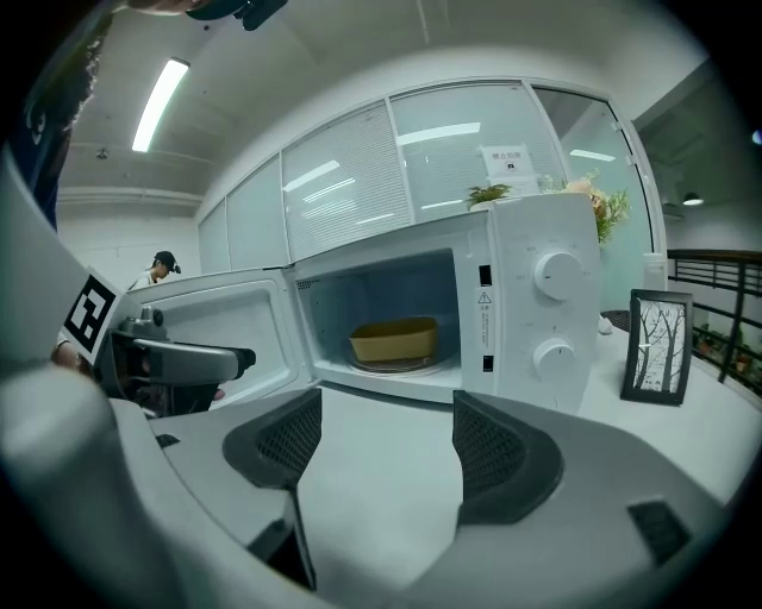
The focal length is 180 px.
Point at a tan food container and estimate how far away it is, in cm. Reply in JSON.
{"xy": [400, 339], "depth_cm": 30.1}
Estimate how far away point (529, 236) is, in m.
0.12
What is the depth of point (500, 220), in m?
0.13
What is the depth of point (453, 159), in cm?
94.4
